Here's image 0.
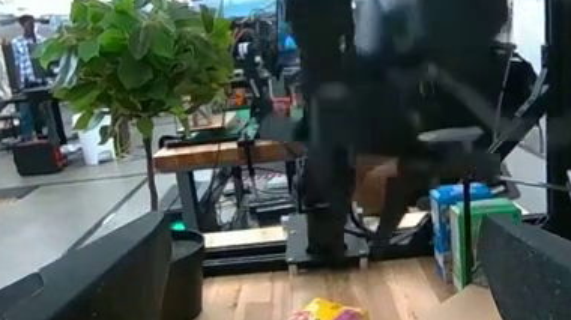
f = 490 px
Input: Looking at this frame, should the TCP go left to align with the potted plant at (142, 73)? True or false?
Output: True.
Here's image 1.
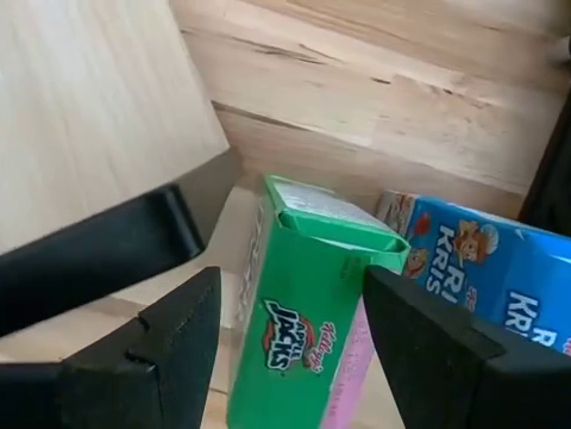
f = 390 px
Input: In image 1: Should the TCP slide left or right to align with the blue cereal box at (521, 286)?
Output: Right.
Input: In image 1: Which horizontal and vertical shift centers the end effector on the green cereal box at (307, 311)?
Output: Right by 3 mm; down by 11 mm.
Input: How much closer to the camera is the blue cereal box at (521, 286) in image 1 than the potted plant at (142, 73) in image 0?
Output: 402 mm.
